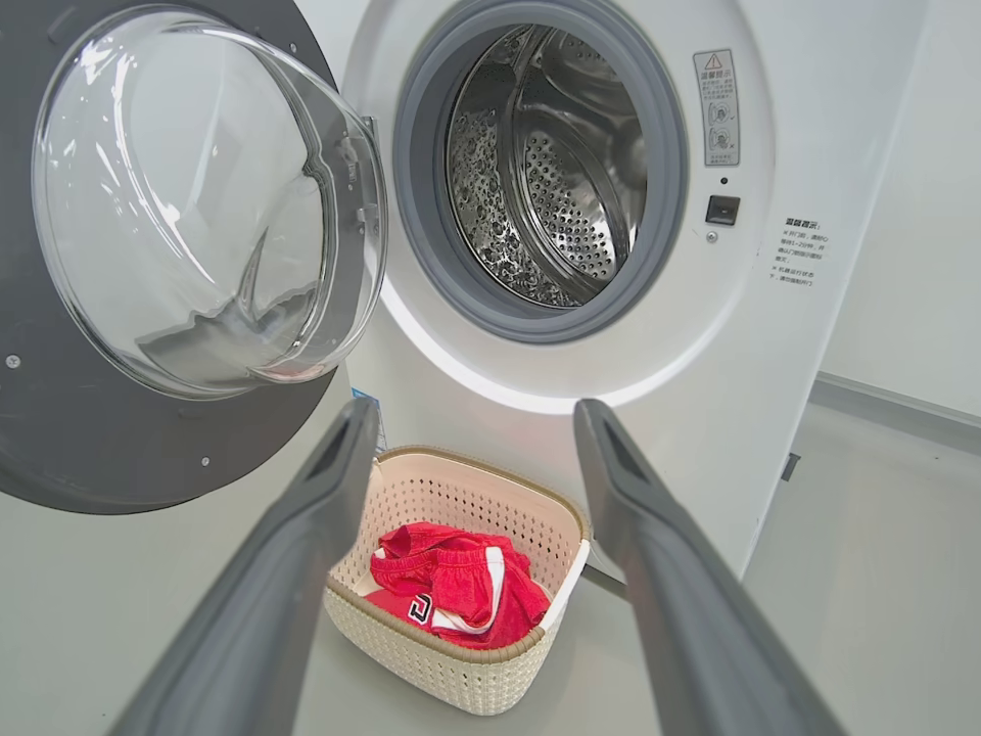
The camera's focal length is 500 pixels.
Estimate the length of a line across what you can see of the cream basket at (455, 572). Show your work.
Actual size ≈ 23.7 cm
Edges: (409, 682), (499, 470)
Apparent size = √((499 - 409)² + (682 - 470)²) = 230 px
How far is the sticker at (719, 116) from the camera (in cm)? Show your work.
Actual size ≈ 7.6 cm
Edges: (712, 51), (725, 166)
Apparent size = √((725 - 712)² + (166 - 51)²) = 116 px
Depth = focal length · actual size / apparent size = 500 · 7.6 / 116 = 32.8 cm
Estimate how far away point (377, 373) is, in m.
0.688
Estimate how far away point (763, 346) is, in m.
0.372
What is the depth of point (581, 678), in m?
0.512
